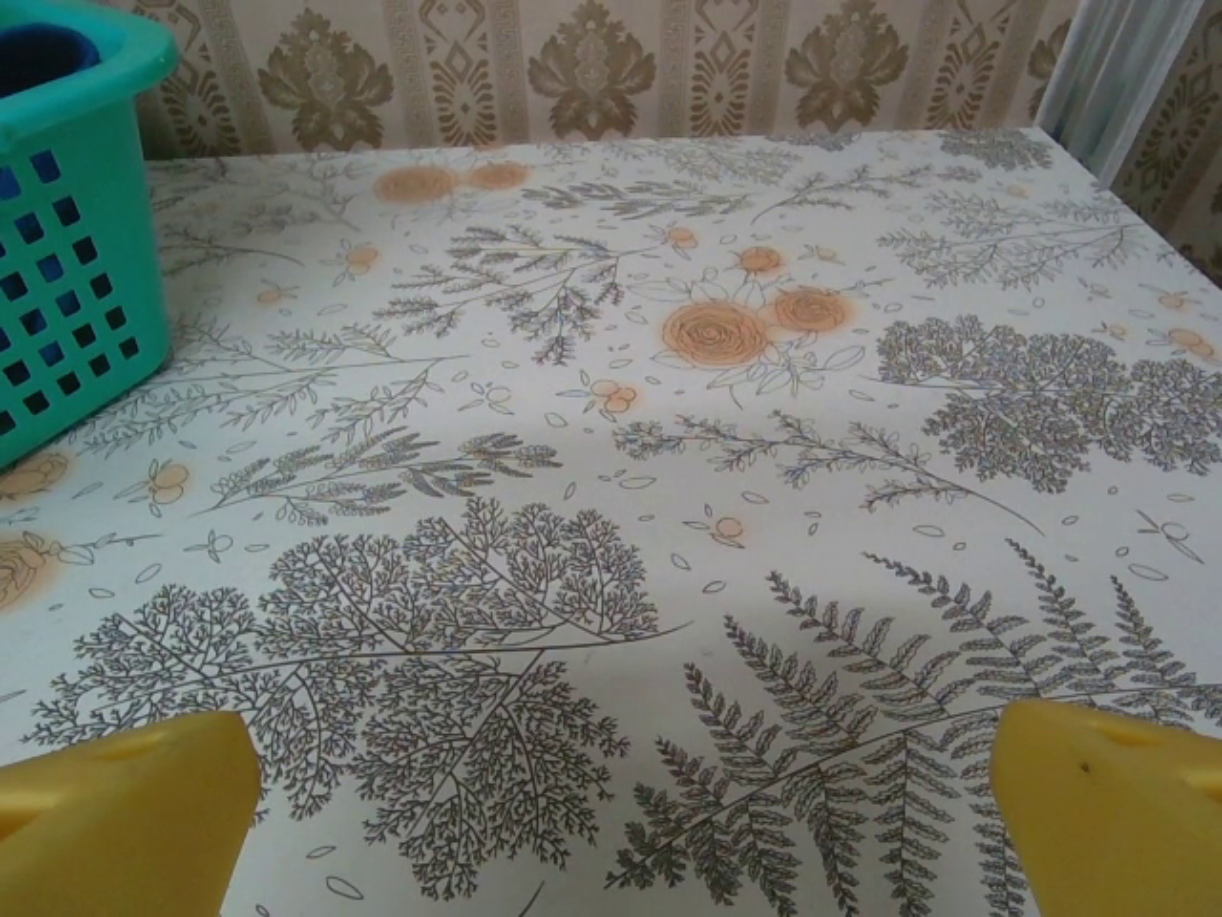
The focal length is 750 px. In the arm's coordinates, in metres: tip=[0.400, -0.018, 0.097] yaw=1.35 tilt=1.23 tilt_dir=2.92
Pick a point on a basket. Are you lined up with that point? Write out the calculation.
Basket: pixel (83, 304)
Where the gripper would land if lowered straight down: below the image
Offset right in the image ≈ -0.160 m
Offset up in the image ≈ 0.153 m
Image right, in the arm's axes = (cos(yaw), sin(yaw)) = (cos(1.35), sin(1.35)) = (0.219, 0.976)
Image up, in the arm's axes = (-sin(yaw), cos(yaw)) = (-0.976, 0.219)
Move = offset right × image right + offset up × image up = -0.160 × (0.219, 0.976) + 0.153 × (-0.976, 0.219) = (-0.184, -0.123) m
New position = tip + move = (0.400, -0.018) + (-0.184, -0.123) = (0.216, -0.141) m
Distance to move = √((-0.184)² + (-0.123)²) = 0.221 m
Lined up (within 0.02 m)? 0.221 ≥ 0.02, so no
